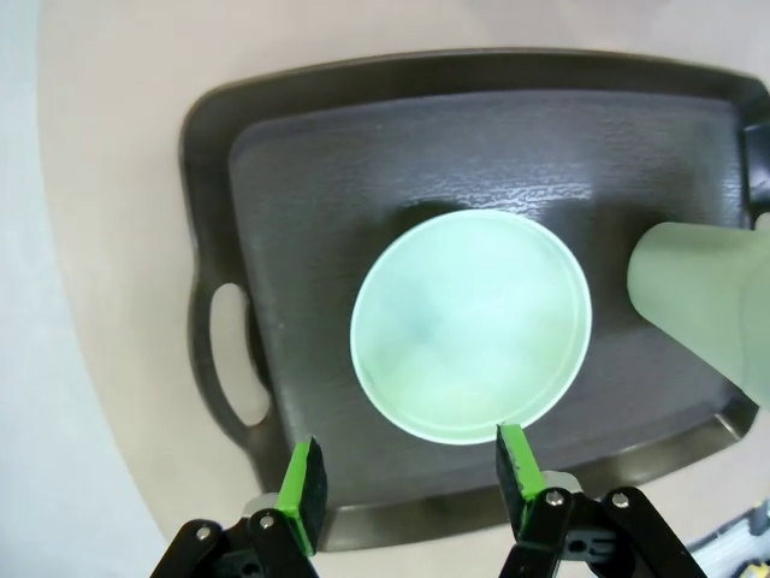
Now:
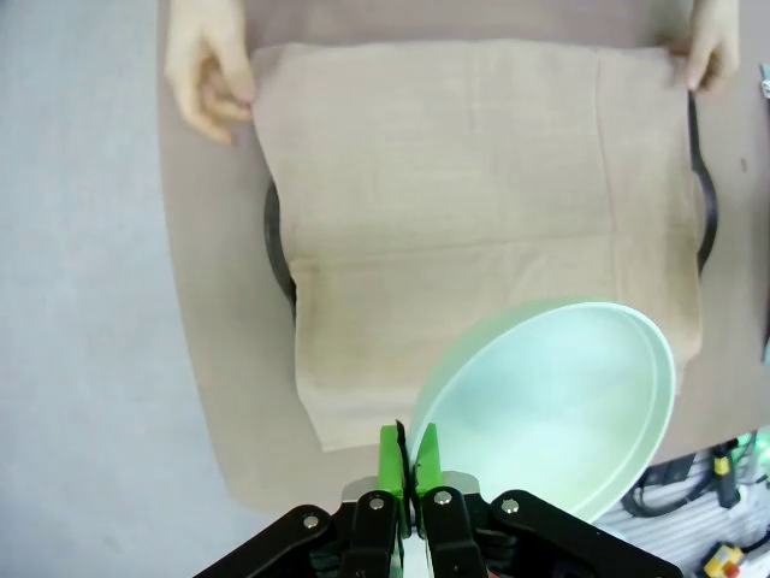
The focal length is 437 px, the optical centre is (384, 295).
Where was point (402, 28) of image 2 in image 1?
[377, 22]
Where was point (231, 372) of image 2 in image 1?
[191, 511]
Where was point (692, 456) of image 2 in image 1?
hidden
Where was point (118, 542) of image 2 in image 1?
out of view
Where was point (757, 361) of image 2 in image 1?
out of view
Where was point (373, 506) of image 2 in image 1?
on the gripper
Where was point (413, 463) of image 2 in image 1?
on the gripper
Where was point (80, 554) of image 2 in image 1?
out of view
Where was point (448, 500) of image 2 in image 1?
on the gripper
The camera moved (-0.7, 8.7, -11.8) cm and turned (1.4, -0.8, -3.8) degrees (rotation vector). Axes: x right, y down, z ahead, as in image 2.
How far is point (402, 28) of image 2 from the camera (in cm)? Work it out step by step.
In image 1: (377, 22)
Lens distortion: too large to triangulate
Depth ≈ 32.8 cm
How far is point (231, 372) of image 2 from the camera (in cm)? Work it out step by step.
In image 1: (191, 511)
Lens distortion: too large to triangulate
Depth ≈ 39.7 cm
